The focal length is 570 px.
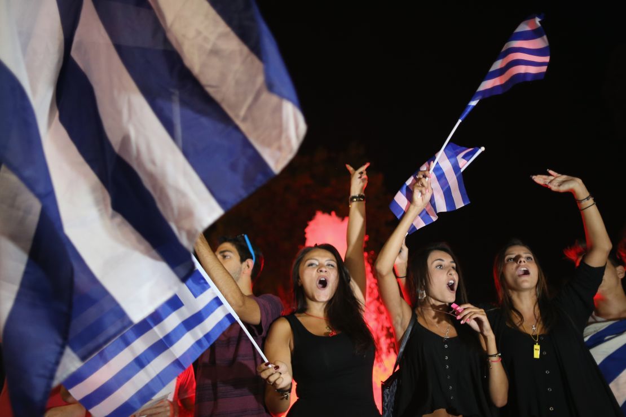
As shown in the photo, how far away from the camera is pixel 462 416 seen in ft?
11.9

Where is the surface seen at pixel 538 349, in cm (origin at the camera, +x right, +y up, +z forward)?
(152, -95, 384)

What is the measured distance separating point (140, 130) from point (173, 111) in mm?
147

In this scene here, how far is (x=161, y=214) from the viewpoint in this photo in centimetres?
215

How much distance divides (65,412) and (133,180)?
2.04 metres

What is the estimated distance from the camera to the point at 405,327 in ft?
12.9

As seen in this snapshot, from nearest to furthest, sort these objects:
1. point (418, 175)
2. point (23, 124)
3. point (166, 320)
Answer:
point (23, 124), point (166, 320), point (418, 175)

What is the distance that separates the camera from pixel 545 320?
4004 mm

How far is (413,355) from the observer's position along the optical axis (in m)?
3.80

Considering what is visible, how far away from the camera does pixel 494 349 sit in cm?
377

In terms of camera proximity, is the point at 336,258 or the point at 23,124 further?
the point at 336,258

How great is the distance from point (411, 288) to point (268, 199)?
7.15 metres

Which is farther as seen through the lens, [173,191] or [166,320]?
[166,320]

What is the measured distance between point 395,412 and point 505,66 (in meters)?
2.69

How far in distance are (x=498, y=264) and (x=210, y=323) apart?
243cm

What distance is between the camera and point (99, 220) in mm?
2164

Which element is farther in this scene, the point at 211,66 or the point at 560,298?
the point at 560,298

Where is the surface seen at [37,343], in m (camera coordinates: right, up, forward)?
(-0.90, -0.44, 1.85)

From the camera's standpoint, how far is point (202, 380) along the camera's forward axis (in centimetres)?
382

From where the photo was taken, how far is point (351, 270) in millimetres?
4152

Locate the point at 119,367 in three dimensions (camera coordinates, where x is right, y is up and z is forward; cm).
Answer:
(-90, -74, 265)

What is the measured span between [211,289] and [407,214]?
1703 millimetres

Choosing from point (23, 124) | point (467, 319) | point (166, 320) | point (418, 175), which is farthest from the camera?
point (418, 175)
